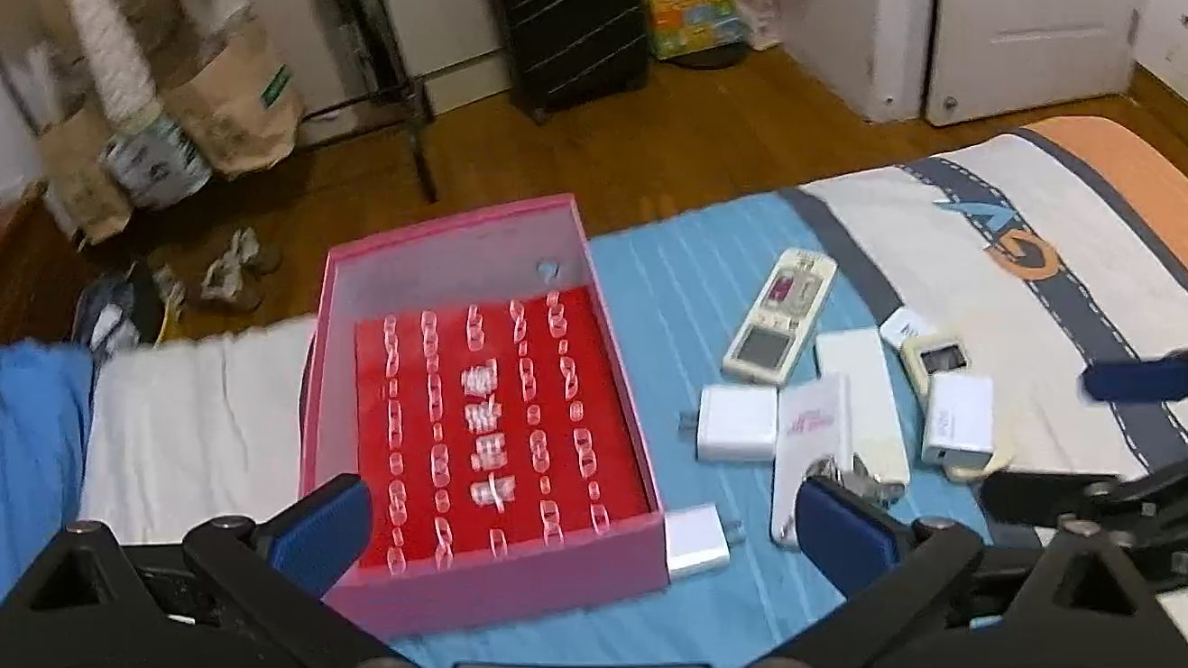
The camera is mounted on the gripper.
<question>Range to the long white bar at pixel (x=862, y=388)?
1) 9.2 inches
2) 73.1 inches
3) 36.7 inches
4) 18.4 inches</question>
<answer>4</answer>
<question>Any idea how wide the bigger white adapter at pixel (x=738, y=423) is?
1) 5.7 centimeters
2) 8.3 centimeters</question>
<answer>1</answer>
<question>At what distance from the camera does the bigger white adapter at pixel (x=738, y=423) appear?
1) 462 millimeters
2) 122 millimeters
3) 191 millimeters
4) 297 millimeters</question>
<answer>1</answer>
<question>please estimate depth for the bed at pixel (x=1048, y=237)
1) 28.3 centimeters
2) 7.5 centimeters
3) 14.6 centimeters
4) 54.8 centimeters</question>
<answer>4</answer>
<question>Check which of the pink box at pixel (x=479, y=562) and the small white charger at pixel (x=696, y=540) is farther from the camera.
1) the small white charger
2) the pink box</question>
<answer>1</answer>
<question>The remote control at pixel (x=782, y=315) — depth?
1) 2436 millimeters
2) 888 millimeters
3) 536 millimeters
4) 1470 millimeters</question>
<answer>3</answer>
